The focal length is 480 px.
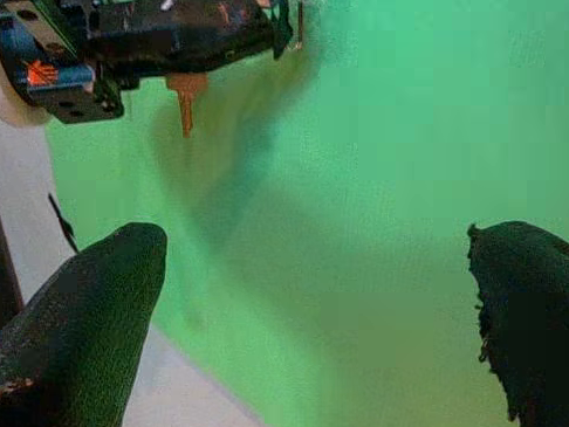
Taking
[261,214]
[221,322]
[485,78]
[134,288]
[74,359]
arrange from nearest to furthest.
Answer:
[74,359] → [134,288] → [485,78] → [261,214] → [221,322]

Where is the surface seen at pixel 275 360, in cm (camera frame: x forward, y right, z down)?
(34.4, -0.6, 10.7)

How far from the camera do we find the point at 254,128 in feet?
0.91

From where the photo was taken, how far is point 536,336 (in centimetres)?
7.8

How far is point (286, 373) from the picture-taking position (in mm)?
340

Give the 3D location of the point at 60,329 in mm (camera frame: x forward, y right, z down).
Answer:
(63, -30, 15)

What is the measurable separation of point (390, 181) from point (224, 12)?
0.356ft

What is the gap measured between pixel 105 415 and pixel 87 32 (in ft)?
0.56

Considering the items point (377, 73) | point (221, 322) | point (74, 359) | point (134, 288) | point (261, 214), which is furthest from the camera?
point (221, 322)

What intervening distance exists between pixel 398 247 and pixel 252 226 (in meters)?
0.11

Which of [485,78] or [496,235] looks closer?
[496,235]

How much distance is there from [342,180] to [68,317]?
0.19m

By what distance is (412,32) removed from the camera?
0.20 meters

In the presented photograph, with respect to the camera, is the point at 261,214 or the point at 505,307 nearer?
the point at 505,307

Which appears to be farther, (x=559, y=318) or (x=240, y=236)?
(x=240, y=236)

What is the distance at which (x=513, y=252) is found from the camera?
88 millimetres

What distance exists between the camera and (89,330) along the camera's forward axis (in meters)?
0.07

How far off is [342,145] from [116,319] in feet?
0.60

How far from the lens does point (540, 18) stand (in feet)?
0.53

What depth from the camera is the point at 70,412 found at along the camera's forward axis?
0.06 meters

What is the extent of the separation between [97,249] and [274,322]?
0.844 feet

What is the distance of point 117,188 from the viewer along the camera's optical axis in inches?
16.84

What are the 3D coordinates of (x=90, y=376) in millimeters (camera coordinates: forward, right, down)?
(64, -26, 22)
